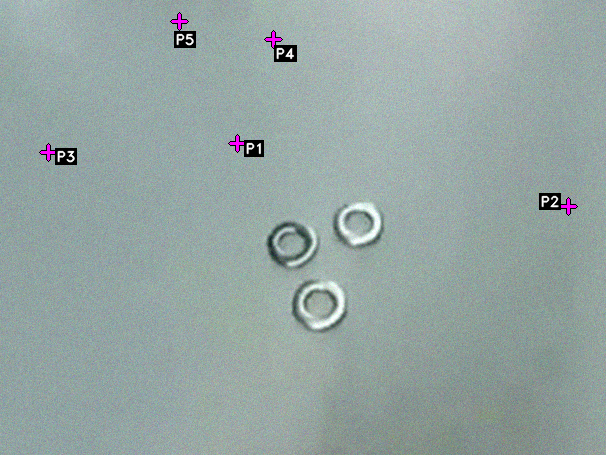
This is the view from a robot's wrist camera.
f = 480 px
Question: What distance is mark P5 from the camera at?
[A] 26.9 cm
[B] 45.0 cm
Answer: [A] 26.9 cm

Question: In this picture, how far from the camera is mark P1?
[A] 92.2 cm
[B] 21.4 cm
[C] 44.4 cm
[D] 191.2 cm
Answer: [B] 21.4 cm

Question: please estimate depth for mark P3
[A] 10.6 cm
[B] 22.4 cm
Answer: [B] 22.4 cm

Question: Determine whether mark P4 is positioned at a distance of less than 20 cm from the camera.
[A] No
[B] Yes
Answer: [A] No

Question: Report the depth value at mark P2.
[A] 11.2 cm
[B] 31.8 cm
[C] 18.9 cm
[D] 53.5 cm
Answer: [C] 18.9 cm

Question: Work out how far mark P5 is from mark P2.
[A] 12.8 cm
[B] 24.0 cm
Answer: [B] 24.0 cm

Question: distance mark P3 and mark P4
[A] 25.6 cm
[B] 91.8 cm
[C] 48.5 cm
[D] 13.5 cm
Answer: [D] 13.5 cm

